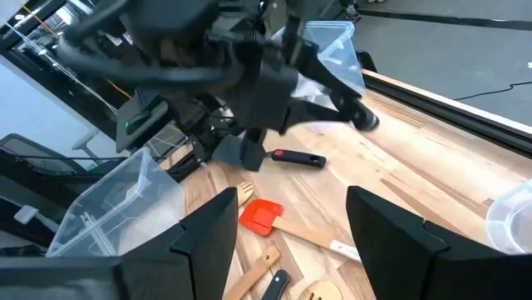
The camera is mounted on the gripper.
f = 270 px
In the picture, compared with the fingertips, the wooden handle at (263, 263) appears lower.
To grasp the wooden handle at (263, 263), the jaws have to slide left.
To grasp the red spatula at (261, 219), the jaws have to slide left.
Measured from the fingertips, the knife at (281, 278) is 32.7cm away.
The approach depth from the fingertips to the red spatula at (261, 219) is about 32.2cm.
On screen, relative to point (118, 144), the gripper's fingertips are lower.
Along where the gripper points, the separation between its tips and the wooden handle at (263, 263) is 24.5cm.
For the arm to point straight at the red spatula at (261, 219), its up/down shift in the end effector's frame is 23.7cm down.
